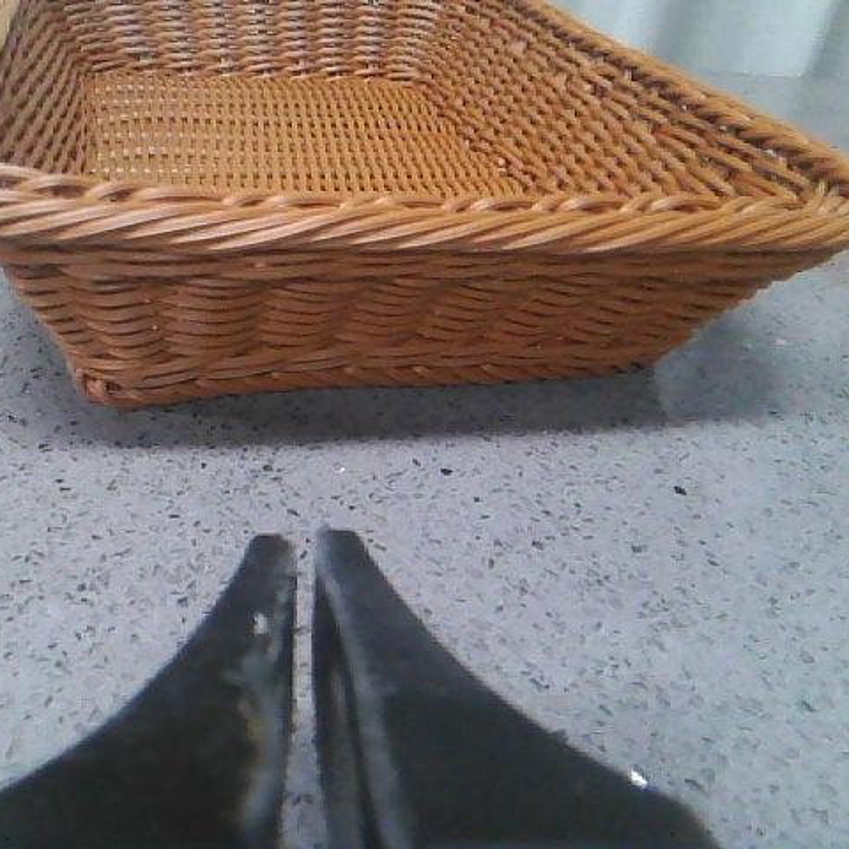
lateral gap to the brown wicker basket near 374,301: 0.019 meters to the right.
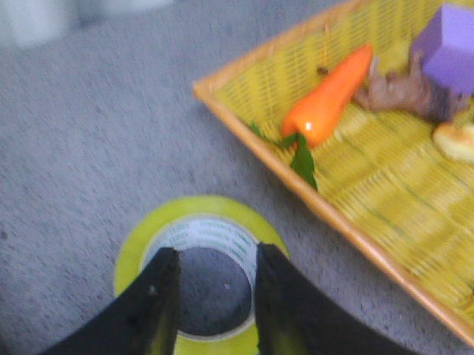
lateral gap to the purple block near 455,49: 0.219 meters to the right.
